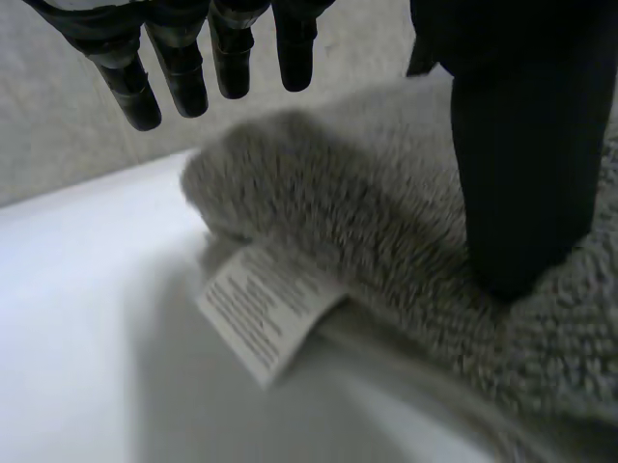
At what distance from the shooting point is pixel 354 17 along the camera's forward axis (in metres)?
0.711

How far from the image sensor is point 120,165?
584 millimetres

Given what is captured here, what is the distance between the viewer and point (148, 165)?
595 mm

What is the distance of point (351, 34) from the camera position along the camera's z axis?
0.714 meters

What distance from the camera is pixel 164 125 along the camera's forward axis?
1.972 ft

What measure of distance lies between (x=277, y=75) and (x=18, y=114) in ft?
1.284

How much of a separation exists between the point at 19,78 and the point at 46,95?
0.112 feet

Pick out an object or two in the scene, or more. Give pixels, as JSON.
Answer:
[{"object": "small white care label", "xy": [266, 314]}]

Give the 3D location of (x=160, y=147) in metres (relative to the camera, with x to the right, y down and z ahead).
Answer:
(-0.239, -0.141, 0.605)

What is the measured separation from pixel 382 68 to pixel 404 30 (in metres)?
0.093

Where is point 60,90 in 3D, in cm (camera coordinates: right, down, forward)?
(-35.3, -20.5, 53.1)

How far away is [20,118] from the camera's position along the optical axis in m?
0.518

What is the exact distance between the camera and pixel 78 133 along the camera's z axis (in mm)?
551

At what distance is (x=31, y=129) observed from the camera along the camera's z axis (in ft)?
1.723
